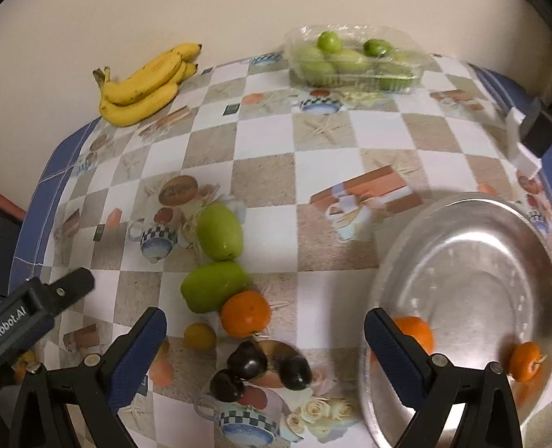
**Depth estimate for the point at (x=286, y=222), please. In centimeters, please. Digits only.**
21.2

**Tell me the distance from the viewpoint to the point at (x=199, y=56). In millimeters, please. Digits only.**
351

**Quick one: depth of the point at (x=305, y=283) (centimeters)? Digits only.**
18.7

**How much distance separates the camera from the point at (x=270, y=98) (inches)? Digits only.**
11.4

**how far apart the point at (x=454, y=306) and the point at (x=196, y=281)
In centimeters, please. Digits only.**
21.3

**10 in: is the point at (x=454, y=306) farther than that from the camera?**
nope

